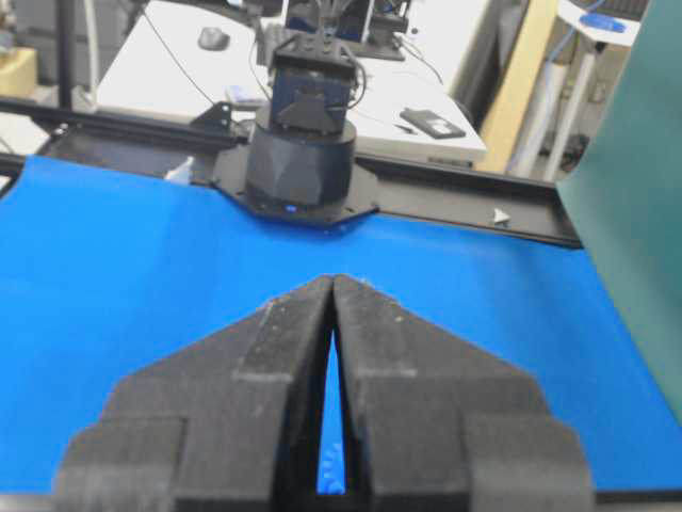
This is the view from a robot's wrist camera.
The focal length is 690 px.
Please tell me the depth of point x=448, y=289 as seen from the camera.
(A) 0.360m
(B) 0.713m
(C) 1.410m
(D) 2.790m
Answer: (B)
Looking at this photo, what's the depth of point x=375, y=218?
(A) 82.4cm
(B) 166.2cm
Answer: (A)
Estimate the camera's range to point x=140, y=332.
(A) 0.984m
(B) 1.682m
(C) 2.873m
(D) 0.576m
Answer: (D)
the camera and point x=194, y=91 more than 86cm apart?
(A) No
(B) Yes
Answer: (B)
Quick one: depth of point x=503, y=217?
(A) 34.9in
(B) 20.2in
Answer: (A)
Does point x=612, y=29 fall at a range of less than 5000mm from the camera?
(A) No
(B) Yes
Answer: (B)
